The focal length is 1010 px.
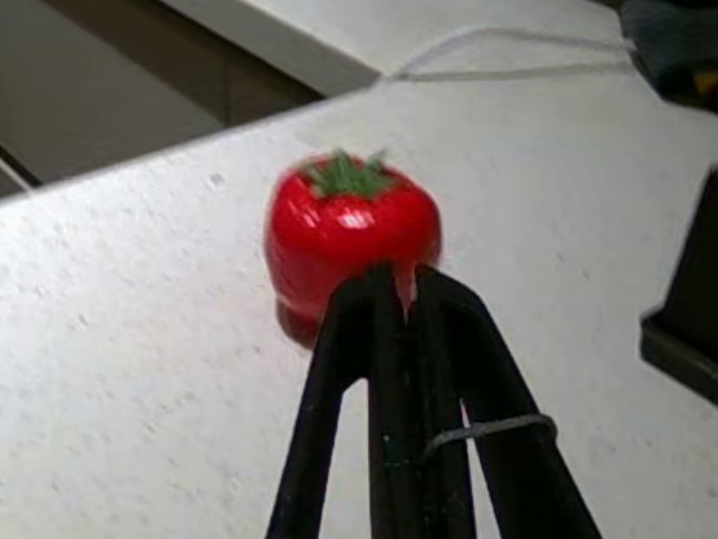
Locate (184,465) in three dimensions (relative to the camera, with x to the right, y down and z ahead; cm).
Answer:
(-6.5, 7.4, 37.0)

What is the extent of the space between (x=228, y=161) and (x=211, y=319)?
14.1 cm

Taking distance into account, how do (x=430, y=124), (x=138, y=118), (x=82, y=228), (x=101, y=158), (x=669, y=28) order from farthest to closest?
1. (x=101, y=158)
2. (x=138, y=118)
3. (x=669, y=28)
4. (x=430, y=124)
5. (x=82, y=228)

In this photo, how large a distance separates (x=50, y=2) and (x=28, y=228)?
0.653 metres

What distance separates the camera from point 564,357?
0.441 metres

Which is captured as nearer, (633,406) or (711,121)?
(633,406)

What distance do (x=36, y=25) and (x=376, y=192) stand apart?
816 mm

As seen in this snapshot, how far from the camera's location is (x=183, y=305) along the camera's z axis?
0.450 metres

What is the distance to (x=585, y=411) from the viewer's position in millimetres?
413

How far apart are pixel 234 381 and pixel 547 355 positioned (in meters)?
0.137

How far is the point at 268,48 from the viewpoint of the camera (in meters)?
0.762

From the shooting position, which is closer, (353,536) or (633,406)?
(353,536)

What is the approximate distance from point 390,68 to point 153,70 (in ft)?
1.137

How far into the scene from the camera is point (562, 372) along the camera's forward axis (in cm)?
43.3

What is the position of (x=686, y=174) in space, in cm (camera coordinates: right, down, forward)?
(18.6, -5.3, 58.6)

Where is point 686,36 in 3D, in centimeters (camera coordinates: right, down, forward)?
(21.3, -15.1, 68.0)

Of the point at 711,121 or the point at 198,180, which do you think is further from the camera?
the point at 711,121

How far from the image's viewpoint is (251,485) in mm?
366

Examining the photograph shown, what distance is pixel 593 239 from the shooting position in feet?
1.706

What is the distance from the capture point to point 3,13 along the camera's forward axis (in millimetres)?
1170

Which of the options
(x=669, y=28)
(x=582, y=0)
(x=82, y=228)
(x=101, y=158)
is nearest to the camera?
(x=82, y=228)

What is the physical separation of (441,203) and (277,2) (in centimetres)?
29.9

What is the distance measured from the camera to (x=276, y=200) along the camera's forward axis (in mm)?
426
